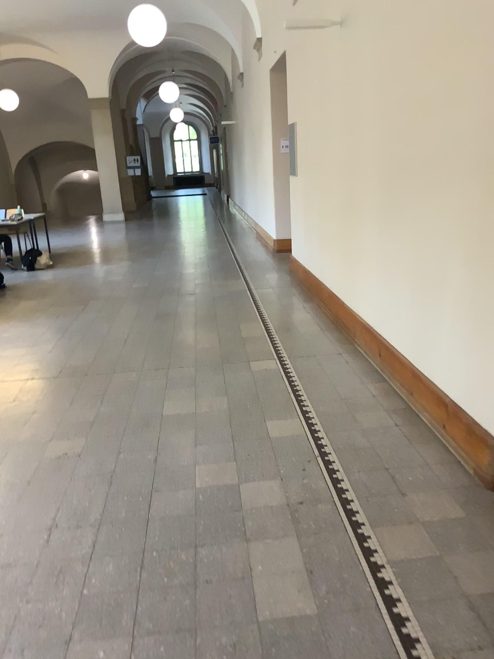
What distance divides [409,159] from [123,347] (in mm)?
2630

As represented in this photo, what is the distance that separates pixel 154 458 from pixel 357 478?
1.01m

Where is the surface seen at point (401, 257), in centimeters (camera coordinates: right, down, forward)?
(94, -39, 333)

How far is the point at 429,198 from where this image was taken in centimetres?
286

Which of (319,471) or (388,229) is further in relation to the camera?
(388,229)

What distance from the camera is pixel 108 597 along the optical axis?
74.6 inches

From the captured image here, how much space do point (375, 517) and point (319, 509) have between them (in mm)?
233

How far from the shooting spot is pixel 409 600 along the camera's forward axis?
1.80 metres

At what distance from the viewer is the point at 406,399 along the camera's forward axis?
3.26 metres

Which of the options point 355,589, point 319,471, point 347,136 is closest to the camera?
point 355,589

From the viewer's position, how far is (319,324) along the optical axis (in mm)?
4855

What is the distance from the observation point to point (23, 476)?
105 inches

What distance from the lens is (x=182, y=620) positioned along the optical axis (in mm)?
1780

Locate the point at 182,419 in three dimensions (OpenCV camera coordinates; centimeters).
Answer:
(-37, 56, 318)

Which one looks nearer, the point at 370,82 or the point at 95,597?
the point at 95,597

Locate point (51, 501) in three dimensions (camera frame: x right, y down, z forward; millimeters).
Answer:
(-868, 802, 2449)

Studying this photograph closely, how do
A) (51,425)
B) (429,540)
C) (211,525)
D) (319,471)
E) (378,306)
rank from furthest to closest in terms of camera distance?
(378,306), (51,425), (319,471), (211,525), (429,540)

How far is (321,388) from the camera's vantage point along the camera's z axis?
3537mm

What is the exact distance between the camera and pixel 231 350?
169 inches

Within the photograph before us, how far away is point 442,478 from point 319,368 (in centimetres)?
150

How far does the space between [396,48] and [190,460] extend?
2.53 meters

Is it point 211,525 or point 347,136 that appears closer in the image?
point 211,525

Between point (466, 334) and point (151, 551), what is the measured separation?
1690mm
